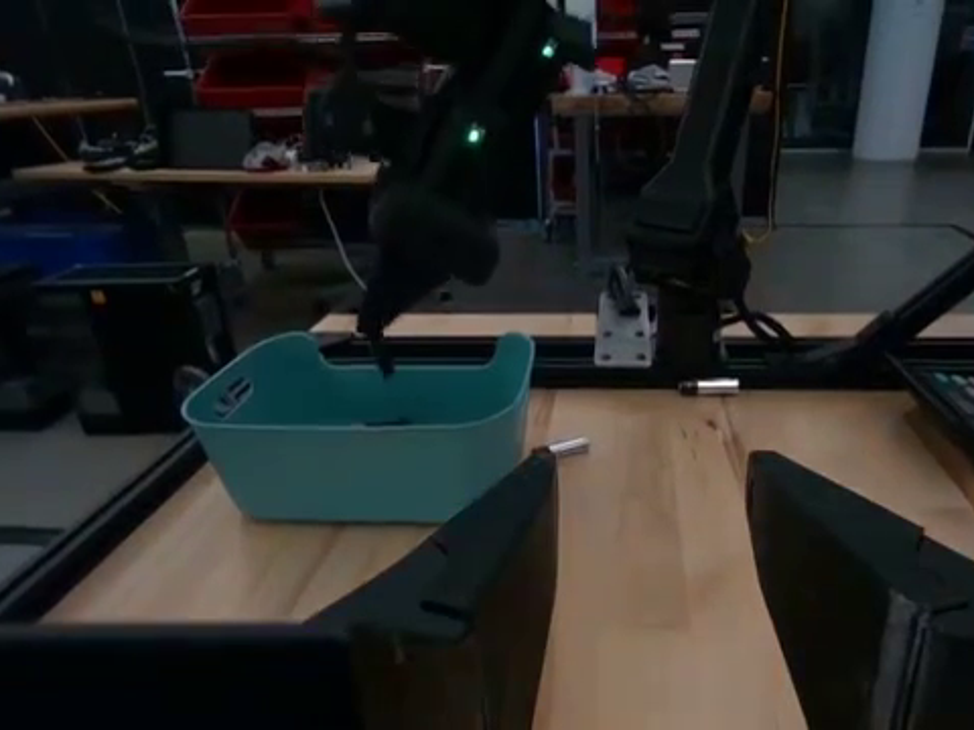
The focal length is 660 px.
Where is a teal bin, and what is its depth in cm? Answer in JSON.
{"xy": [341, 445], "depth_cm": 36.5}
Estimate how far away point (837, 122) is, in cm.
544.5
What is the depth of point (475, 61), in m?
0.342
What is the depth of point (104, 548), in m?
0.384
